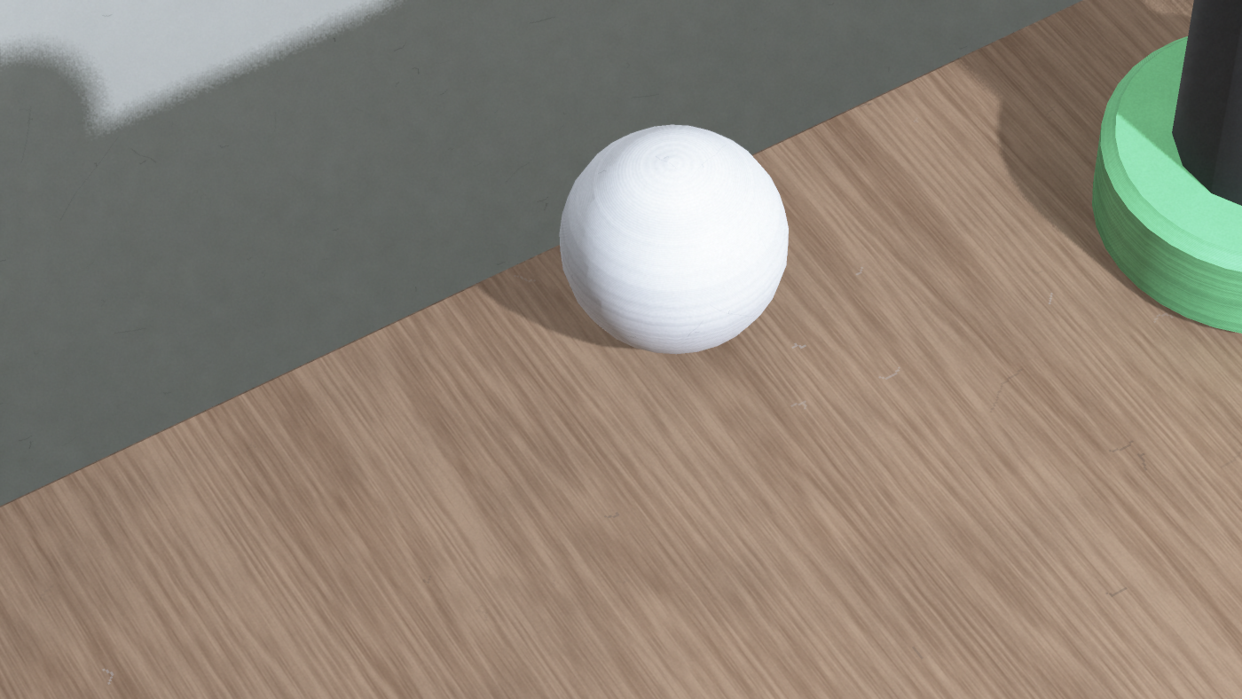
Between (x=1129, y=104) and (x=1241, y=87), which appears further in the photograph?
(x=1129, y=104)

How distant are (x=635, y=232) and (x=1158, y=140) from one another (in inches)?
6.53

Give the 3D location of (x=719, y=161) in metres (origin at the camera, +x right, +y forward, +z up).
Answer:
(0.028, 0.952, 0.054)

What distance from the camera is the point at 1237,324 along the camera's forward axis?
0.984m

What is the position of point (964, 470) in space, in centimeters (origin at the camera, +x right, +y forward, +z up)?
(9.9, 96.1, -3.5)

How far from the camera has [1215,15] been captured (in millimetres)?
934

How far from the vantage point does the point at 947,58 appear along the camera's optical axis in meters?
1.671

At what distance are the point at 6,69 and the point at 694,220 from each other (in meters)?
0.471

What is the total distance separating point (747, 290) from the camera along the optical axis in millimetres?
952

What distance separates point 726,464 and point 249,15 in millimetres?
484

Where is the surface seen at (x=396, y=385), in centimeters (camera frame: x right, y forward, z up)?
(-6.6, 98.4, -1.1)

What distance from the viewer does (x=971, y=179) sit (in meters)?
1.031

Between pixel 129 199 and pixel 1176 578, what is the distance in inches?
24.21

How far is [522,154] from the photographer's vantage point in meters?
1.540

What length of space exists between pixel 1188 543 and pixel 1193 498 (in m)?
0.016

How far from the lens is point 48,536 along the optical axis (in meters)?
0.952

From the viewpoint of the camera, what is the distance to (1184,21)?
107.2 centimetres

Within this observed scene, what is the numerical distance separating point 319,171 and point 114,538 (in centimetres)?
53.6

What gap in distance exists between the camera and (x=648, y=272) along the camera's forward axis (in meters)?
0.943
